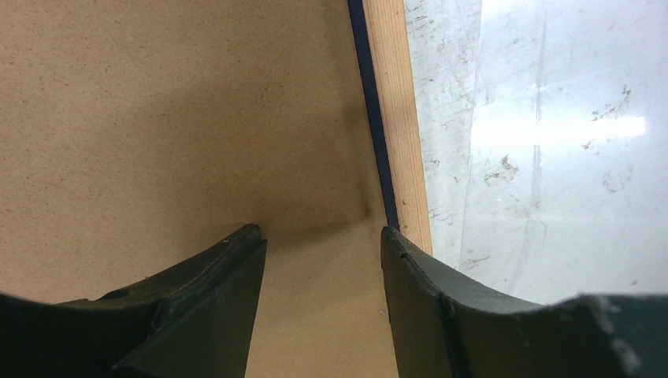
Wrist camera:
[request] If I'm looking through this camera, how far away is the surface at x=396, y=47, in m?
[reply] It's roughly 0.139 m from the lens.
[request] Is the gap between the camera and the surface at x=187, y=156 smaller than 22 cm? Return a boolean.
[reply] True
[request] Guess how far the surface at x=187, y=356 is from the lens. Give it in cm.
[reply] Maybe 7.4 cm.
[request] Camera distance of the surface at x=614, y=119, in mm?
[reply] It's 192 mm away.
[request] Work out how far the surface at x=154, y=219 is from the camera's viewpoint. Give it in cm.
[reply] It's roughly 13.7 cm from the lens.
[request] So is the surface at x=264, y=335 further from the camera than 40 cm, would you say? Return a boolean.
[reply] False
